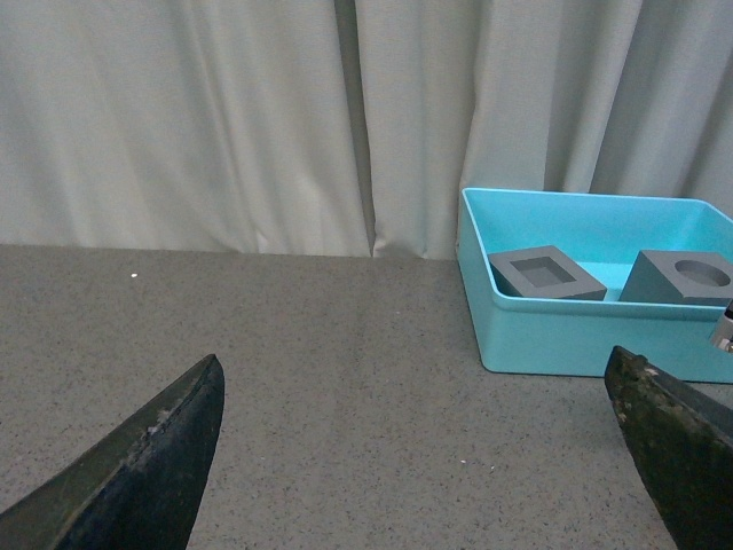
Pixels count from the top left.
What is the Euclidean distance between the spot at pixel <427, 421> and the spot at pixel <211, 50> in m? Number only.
0.46

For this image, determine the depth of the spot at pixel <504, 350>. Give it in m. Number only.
0.44

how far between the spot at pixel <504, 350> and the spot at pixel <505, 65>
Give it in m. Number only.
0.30

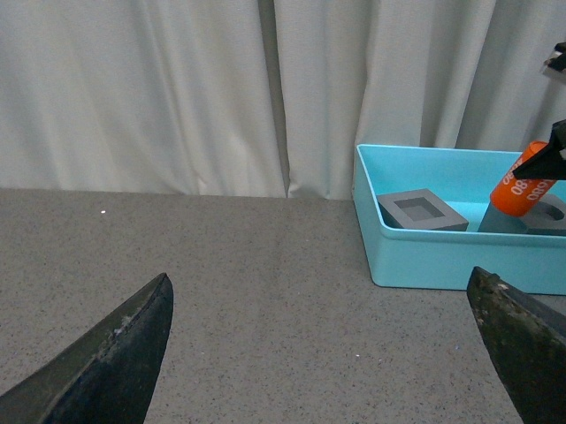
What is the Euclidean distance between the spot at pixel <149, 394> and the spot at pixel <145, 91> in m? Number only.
0.55

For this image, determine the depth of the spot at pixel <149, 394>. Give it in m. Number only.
0.09

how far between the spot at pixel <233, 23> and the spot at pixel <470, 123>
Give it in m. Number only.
0.42

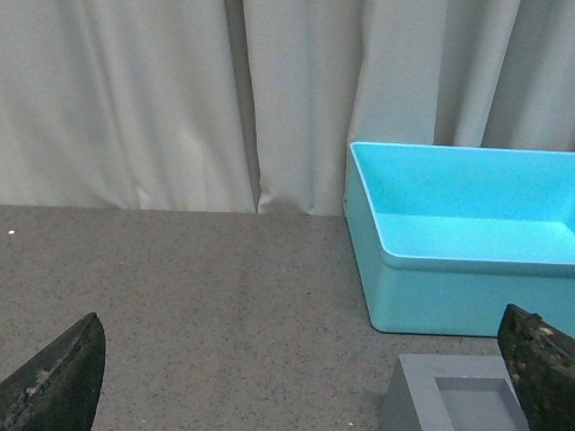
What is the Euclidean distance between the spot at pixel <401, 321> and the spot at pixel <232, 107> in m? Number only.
0.31

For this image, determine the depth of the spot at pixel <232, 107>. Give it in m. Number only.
0.57

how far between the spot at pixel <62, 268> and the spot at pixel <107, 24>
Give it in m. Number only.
0.28

